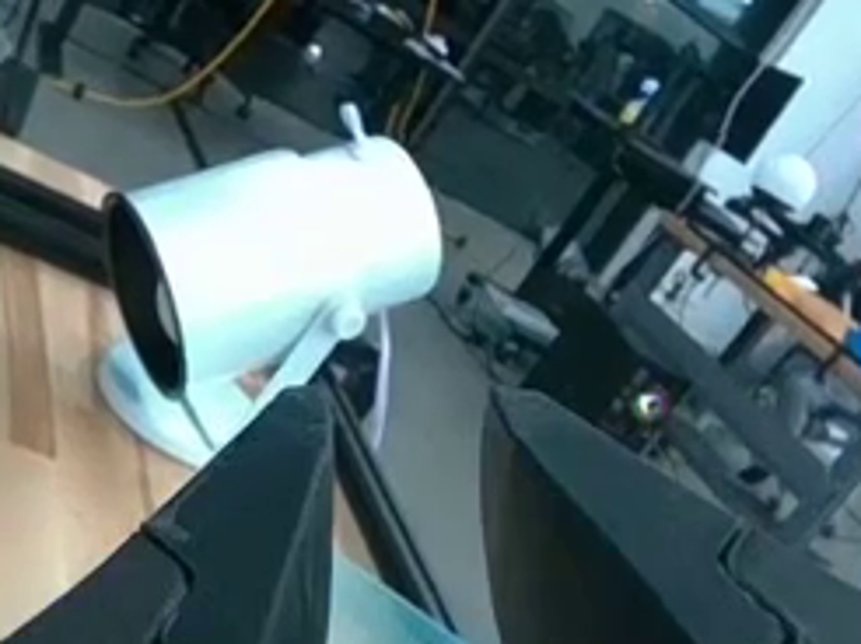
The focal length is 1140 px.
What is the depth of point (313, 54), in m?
4.178
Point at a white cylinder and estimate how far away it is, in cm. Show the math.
Pixel: (281, 236)
Edge pixels: (119, 302), (433, 204)
Apparent span = sqrt((433 - 119)^2 + (302 - 204)^2) = 329 px
Actual span ≈ 17.2 cm
Depth = focal length * actual span / apparent span = 1140 * 17.2 / 329 = 59.6 cm
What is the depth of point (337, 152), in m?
0.591
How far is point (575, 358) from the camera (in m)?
3.555
